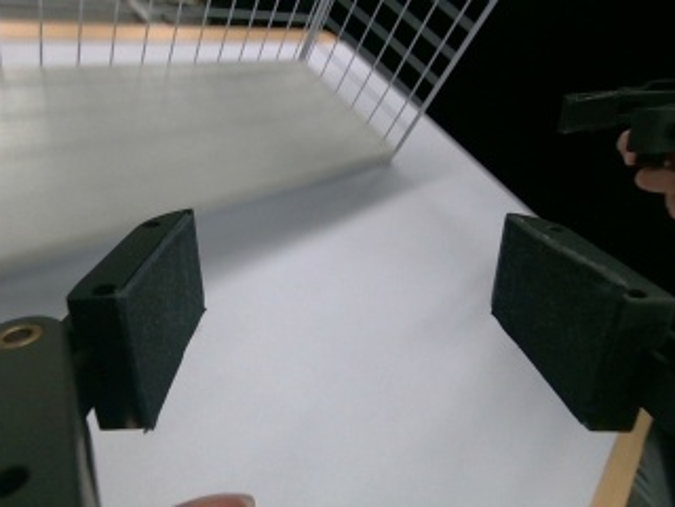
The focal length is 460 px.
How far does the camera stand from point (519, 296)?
0.099 m

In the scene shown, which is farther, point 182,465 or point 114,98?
point 114,98

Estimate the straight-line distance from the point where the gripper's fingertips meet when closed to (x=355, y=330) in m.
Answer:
0.202

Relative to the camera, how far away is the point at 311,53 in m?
0.523

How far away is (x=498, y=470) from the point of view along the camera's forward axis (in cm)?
28.6

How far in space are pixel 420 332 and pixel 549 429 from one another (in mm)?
113

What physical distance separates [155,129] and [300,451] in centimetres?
23.6

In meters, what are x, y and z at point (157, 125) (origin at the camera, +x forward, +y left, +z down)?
(0.325, 0.131, -0.092)

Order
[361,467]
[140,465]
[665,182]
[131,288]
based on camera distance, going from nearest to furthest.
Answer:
[131,288]
[140,465]
[361,467]
[665,182]

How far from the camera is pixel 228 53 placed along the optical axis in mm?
440

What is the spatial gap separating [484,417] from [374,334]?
0.299ft

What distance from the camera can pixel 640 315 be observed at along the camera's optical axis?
7.3 centimetres

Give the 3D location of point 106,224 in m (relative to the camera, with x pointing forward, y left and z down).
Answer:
(0.256, 0.132, -0.016)

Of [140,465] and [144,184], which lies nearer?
[140,465]

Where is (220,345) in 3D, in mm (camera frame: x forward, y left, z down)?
(255, 66, 51)

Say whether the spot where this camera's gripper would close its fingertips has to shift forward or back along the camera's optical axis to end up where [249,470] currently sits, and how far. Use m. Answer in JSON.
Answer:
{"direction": "forward", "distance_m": 0.107}

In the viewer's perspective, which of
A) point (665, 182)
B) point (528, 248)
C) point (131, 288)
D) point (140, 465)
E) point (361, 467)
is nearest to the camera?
point (131, 288)

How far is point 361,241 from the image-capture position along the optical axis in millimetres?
370

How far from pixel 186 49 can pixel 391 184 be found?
0.227m

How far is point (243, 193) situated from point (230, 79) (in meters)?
0.145

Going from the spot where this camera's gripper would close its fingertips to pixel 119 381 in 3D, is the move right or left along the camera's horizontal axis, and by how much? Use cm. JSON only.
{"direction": "left", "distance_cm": 4.1}

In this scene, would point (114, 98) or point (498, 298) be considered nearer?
point (498, 298)

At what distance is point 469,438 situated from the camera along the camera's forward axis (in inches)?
11.51

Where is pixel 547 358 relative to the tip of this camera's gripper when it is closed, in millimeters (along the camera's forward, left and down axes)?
(-21, -36, 18)

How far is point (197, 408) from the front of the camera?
22.6cm

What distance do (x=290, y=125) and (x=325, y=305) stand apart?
7.04 inches

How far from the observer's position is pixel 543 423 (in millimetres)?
331
